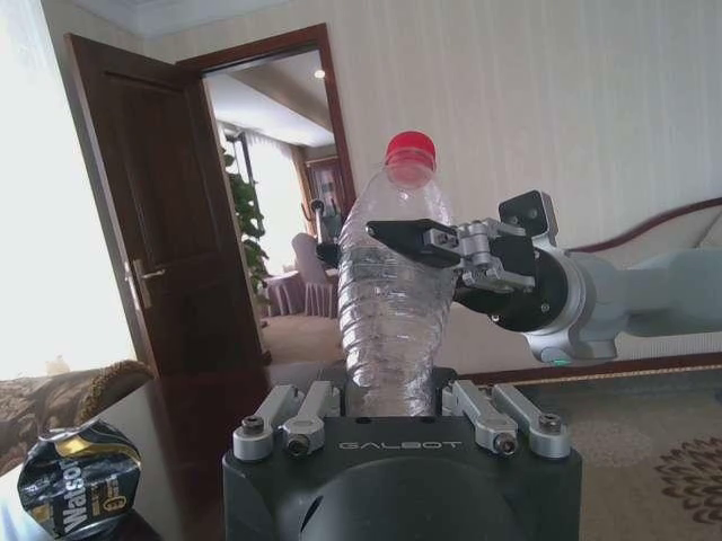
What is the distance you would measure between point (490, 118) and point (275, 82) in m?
1.226

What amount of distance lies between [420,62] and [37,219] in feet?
6.671

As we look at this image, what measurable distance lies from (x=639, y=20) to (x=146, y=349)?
2801 mm

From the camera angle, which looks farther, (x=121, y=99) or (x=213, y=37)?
(x=213, y=37)

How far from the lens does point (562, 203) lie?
2288 mm

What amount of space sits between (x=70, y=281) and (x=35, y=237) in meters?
0.265

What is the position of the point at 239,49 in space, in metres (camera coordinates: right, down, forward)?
(-0.674, -1.248, 2.426)

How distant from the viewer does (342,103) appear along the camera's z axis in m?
2.417

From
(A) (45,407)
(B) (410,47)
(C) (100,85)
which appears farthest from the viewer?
(B) (410,47)

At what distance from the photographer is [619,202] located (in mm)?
2238

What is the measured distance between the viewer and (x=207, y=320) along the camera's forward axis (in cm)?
247.1

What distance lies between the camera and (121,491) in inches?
16.86

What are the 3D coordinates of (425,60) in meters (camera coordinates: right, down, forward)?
(0.327, -1.120, 2.292)

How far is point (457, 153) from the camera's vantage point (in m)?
2.351

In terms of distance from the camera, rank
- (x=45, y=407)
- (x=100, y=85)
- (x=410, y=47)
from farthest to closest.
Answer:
(x=410, y=47) → (x=100, y=85) → (x=45, y=407)

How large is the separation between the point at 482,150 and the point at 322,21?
1.091m

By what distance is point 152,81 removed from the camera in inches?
88.21

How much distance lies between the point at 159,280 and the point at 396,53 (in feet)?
5.491

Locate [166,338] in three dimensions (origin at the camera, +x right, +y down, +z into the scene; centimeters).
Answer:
(-96.7, 30.9, 218.5)

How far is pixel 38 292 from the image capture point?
2127 millimetres

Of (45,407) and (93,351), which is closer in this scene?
(45,407)

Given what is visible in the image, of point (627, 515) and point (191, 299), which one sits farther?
point (191, 299)

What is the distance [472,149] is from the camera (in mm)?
2332
